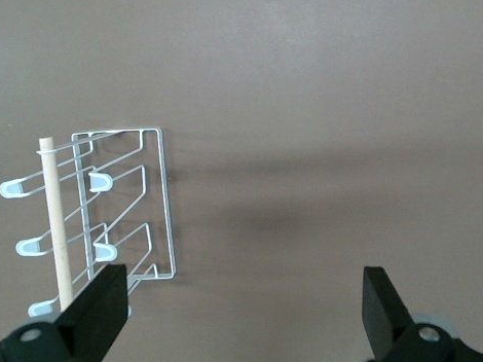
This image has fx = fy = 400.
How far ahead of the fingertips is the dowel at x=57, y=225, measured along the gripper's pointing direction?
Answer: The dowel at x=57, y=225 is 255 millimeters ahead.
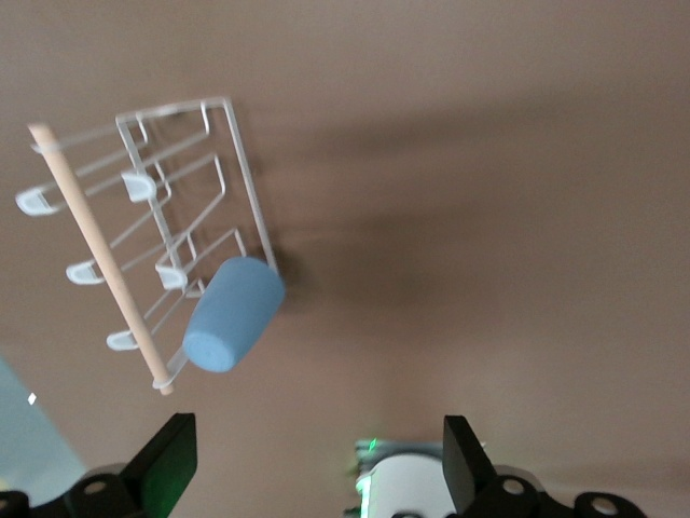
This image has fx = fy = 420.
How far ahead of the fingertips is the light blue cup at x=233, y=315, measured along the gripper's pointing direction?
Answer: The light blue cup at x=233, y=315 is 227 millimeters ahead.
